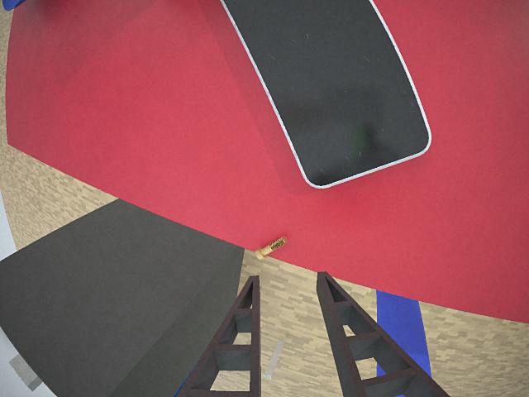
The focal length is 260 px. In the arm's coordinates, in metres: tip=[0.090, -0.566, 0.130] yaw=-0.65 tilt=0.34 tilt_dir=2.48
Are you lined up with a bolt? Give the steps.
Bolt: at (270, 248)
Spot straight below the gripper: (305, 239)
Offset right in the image ≈ -0.021 m
Offset up in the image ≈ -0.005 m
Image right, in the arm's axes = (cos(yaw), sin(yaw)) = (cos(-0.65), sin(-0.65)) = (0.796, -0.605)
Image up, in the arm's axes = (-sin(yaw), cos(yaw)) = (0.605, 0.796)
Move = offset right * image right + offset up * image up = -0.021 * (0.796, -0.605) + (-0.005) * (0.605, 0.796) = (-0.020, 0.009) m
Target = tip + move = (0.090, -0.566) + (-0.020, 0.009) = (0.070, -0.557) m
Length of the move = sqrt((-0.020)^2 + 0.009^2) = 0.022 m
Lined up (within 0.02 m)? 0.022 >= 0.02, so no
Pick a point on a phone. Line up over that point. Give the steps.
Phone: at (333, 84)
Spot straight below the gripper: (305, 239)
Offset right in the image ≈ 0.016 m
Offset up in the image ≈ 0.091 m
Image right, in the arm's axes = (cos(yaw), sin(yaw)) = (cos(-0.65), sin(-0.65)) = (0.796, -0.605)
Image up, in the arm's axes = (-sin(yaw), cos(yaw)) = (0.605, 0.796)
Move = offset right * image right + offset up * image up = 0.016 * (0.796, -0.605) + 0.091 * (0.605, 0.796) = (0.068, 0.063) m
Target = tip + move = (0.090, -0.566) + (0.068, 0.063) = (0.158, -0.503) m
Length of the move = sqrt(0.068^2 + 0.063^2) = 0.093 m
Already lined up (within 0.02 m)? 0.093 >= 0.02, so no
